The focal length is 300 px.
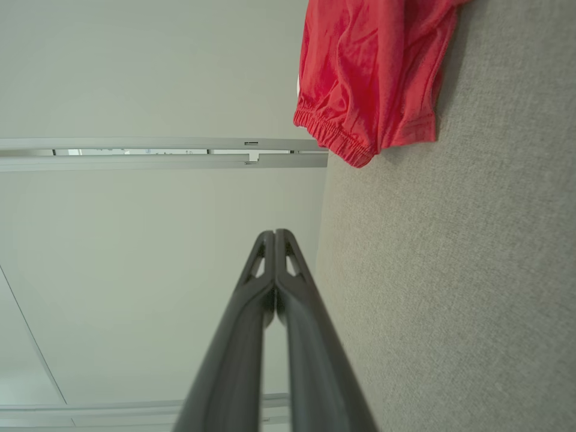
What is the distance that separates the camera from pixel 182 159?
755 mm

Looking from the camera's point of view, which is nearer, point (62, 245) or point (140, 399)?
point (62, 245)

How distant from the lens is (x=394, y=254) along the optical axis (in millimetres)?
262

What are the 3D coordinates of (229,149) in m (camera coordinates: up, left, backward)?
(0.175, 0.154, -0.764)

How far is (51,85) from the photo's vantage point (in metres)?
0.633

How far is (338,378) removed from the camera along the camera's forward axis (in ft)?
0.187

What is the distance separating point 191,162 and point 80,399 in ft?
3.556

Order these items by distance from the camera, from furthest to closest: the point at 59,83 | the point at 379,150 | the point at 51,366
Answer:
the point at 51,366 > the point at 59,83 > the point at 379,150

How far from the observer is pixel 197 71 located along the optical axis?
0.677 m

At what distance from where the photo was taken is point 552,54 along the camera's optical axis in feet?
0.442

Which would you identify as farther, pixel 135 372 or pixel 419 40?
pixel 135 372

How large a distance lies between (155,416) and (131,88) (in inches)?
49.94

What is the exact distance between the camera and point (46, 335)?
3.060ft

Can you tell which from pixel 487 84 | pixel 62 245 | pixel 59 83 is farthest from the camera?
pixel 62 245

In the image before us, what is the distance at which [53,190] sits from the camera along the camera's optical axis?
736 millimetres

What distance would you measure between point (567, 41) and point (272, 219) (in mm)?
762

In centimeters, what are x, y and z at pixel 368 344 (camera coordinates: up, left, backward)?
(-13.6, -8.5, -32.0)

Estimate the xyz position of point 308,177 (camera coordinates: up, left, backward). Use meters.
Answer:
(0.107, -0.055, -0.826)

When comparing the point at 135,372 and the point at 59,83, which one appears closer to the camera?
the point at 59,83

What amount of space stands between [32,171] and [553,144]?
96.8cm

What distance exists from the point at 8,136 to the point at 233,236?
0.633 m

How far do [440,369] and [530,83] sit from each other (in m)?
0.185

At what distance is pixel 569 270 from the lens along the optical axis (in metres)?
0.135
